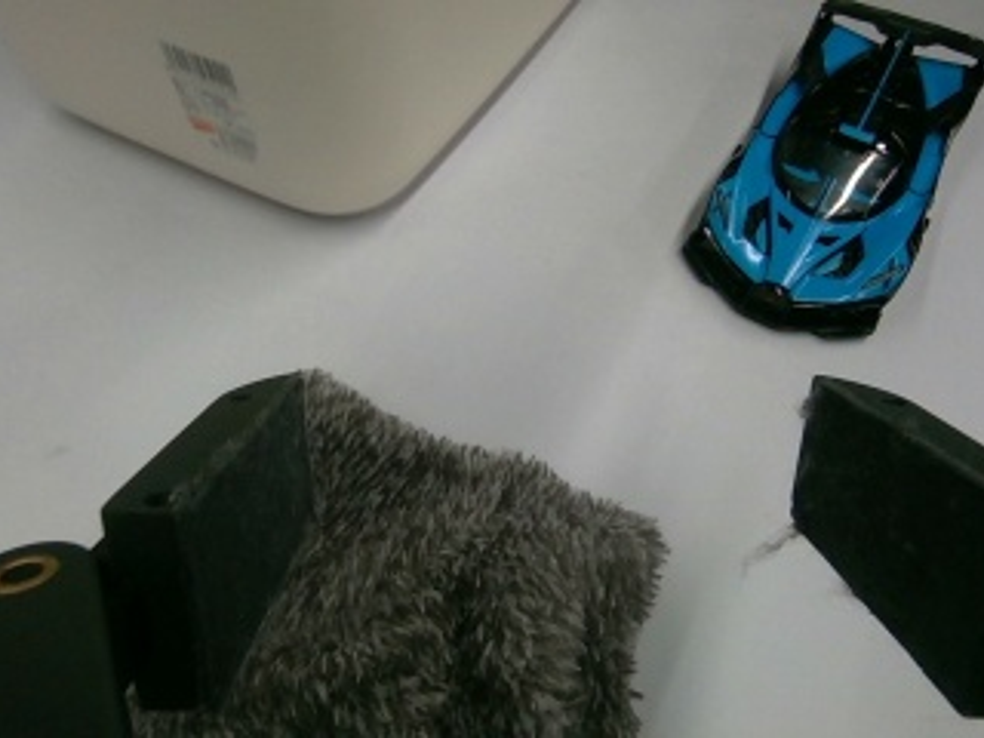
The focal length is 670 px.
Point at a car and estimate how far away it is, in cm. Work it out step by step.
Location: (804, 238)
Opposite edges: (754, 123), (928, 210)
Apparent size = √((928 - 754)² + (210 - 123)²) = 195 px
Real size ≈ 6.5 cm
Depth = focal length × real size / apparent size = 670 × 6.5 / 195 = 22.3 cm
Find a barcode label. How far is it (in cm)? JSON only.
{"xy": [189, 63], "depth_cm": 19.2}
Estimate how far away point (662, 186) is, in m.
0.256
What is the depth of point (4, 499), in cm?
18.4
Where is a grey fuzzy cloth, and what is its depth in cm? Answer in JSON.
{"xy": [459, 607], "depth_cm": 13.9}
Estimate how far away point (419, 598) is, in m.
0.141
